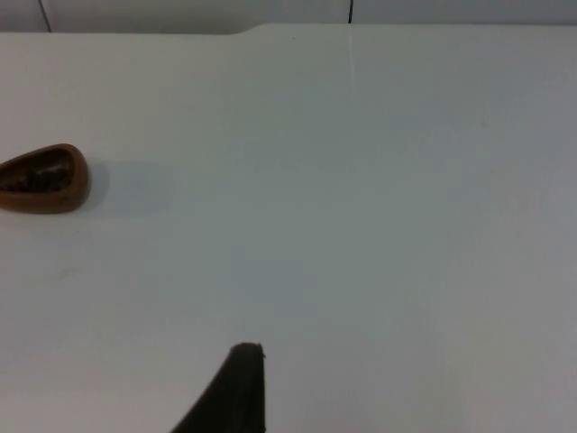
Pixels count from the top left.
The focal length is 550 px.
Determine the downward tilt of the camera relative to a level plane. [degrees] 48°
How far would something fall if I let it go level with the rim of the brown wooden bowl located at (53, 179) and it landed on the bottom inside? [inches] 0.8 inches
